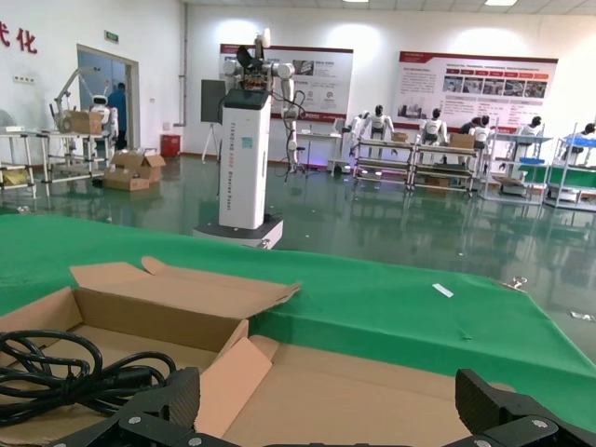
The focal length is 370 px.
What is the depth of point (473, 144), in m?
5.567
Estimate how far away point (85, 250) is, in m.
0.742
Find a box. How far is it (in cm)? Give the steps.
Location: (464, 142)
Edge pixels: (449, 139), (473, 142)
Size in the image = √((473 − 449)² + (142 − 139)²) = 24 px
True size ≈ 35.3 cm
Depth = focal length × true size / size in the image = 370 × 35.3 / 24 = 544.2 cm
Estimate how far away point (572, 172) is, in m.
5.022
